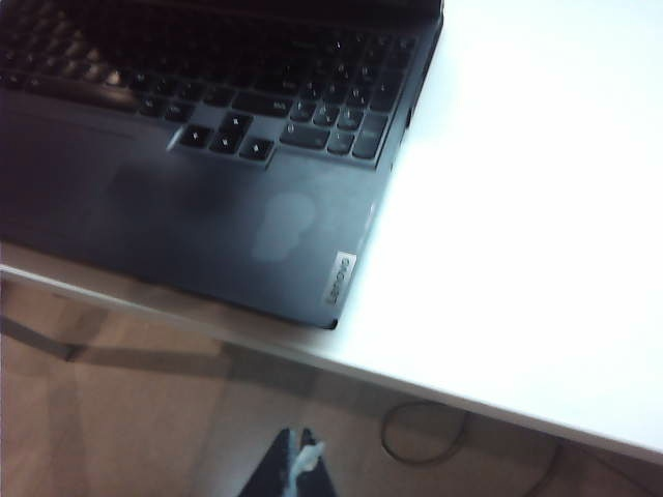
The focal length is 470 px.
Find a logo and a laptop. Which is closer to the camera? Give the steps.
Logo: at (344, 264), depth ≈ 24.3 cm
Laptop: at (201, 147), depth ≈ 29.2 cm
Depths: 24.3 < 29.2
Closer: logo
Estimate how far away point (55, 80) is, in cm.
33.5
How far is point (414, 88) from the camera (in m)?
0.298
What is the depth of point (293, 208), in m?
0.263
